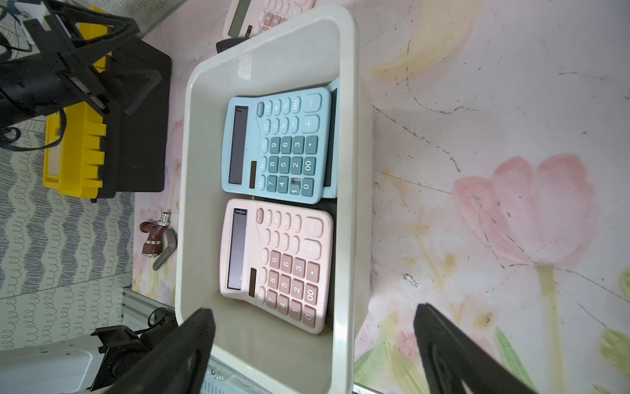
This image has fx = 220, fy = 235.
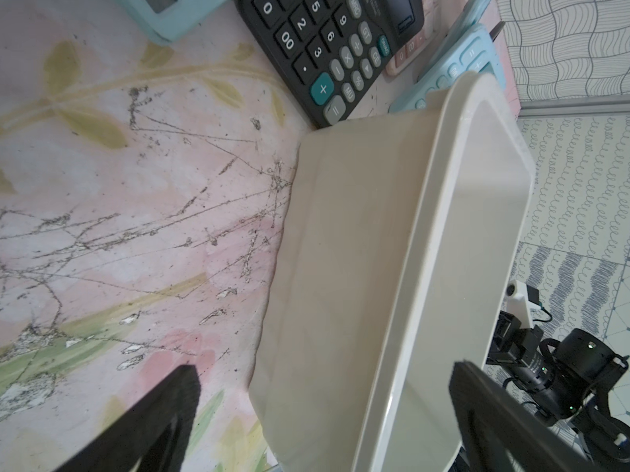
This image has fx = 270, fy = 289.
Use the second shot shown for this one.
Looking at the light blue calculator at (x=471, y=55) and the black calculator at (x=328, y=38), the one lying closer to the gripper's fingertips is the black calculator.
